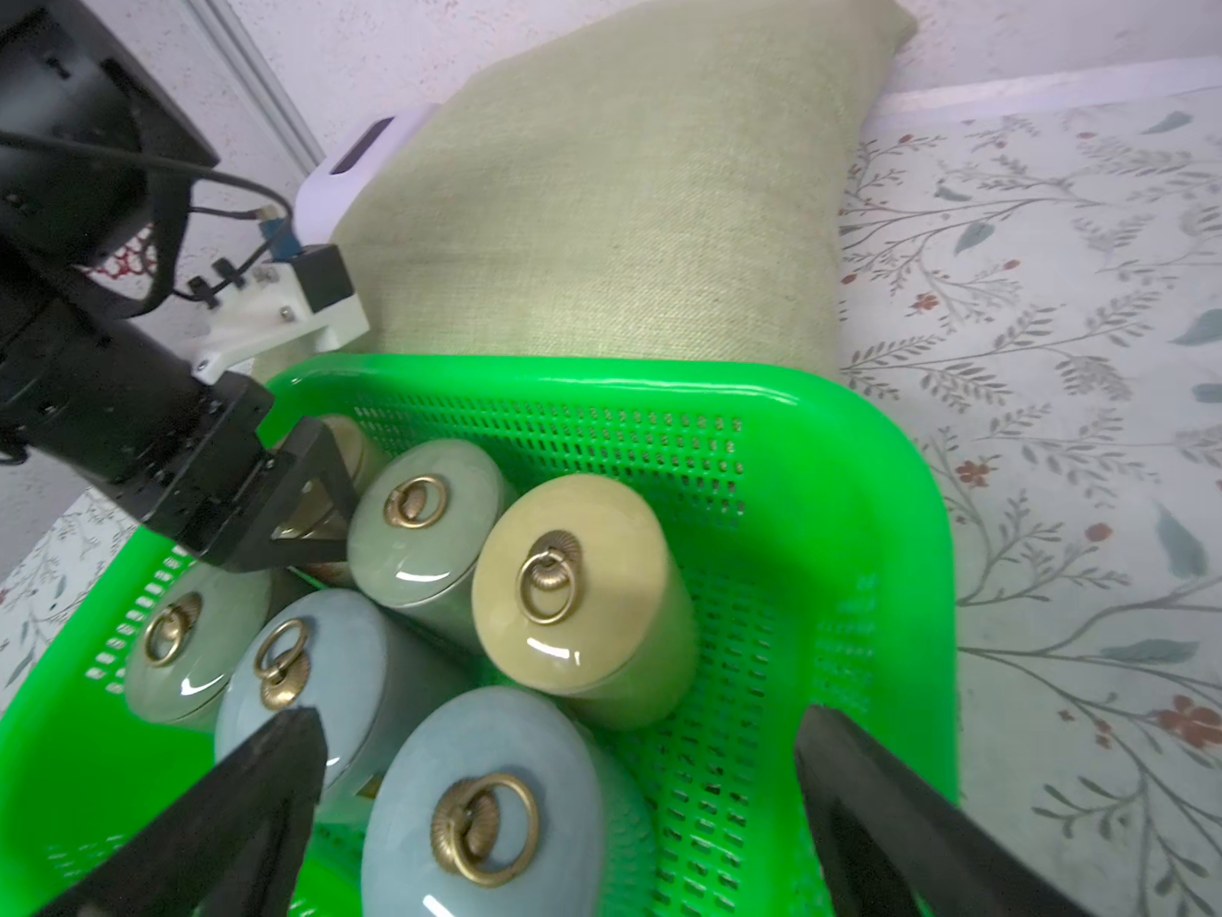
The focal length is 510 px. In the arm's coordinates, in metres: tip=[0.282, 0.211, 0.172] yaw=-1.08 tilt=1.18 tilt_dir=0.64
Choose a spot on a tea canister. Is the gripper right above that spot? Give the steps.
Tea canister: pixel (583, 606)
Spot straight below the gripper: (700, 832)
Offset right in the image ≈ -0.015 m
Offset up in the image ≈ 0.051 m
Image right, in the arm's axes = (cos(yaw), sin(yaw)) = (cos(-1.08), sin(-1.08)) = (0.471, -0.882)
Image up, in the arm's axes = (-sin(yaw), cos(yaw)) = (0.882, 0.471)
Move = offset right * image right + offset up * image up = -0.015 * (0.471, -0.882) + 0.051 * (0.882, 0.471) = (0.038, 0.037) m
Goal = tip + move = (0.282, 0.211) + (0.038, 0.037) = (0.320, 0.248) m
Distance to move = sqrt(0.038^2 + 0.037^2) = 0.053 m
Lined up (within 0.02 m)? 0.053 >= 0.02, so no
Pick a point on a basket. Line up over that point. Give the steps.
Basket: pixel (787, 485)
Spot straight below the gripper: (700, 832)
Offset right in the image ≈ 0.064 m
Offset up in the image ≈ 0.107 m
Image right, in the arm's axes = (cos(yaw), sin(yaw)) = (cos(-1.08), sin(-1.08)) = (0.471, -0.882)
Image up, in the arm's axes = (-sin(yaw), cos(yaw)) = (0.882, 0.471)
Move = offset right * image right + offset up * image up = 0.064 * (0.471, -0.882) + 0.107 * (0.882, 0.471) = (0.125, -0.006) m
Goal = tip + move = (0.282, 0.211) + (0.125, -0.006) = (0.407, 0.205) m
Distance to move = sqrt(0.125^2 + (-0.006)^2) = 0.125 m
Lined up before moving (within 0.02 m)? 0.125 >= 0.02, so no
